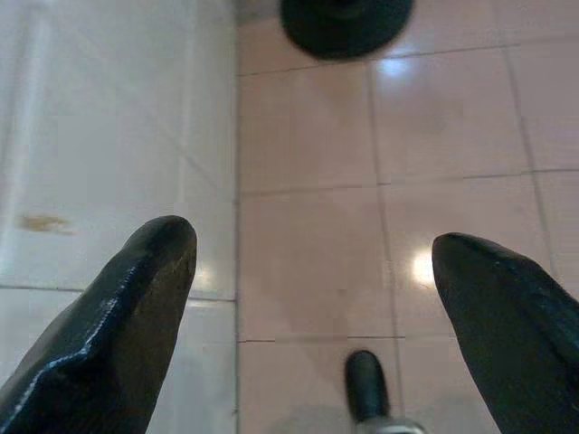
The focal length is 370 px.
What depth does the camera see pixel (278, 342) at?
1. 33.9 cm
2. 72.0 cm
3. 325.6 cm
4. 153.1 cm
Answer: 2. 72.0 cm
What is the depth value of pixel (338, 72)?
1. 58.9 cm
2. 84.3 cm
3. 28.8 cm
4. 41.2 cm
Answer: 2. 84.3 cm
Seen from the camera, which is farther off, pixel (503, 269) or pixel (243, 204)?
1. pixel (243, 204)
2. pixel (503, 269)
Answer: 1. pixel (243, 204)
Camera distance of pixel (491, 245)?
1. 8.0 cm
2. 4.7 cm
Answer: 1. 8.0 cm
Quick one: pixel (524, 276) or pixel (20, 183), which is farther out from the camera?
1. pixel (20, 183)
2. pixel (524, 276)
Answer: 1. pixel (20, 183)
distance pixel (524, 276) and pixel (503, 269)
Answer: 0.4 cm
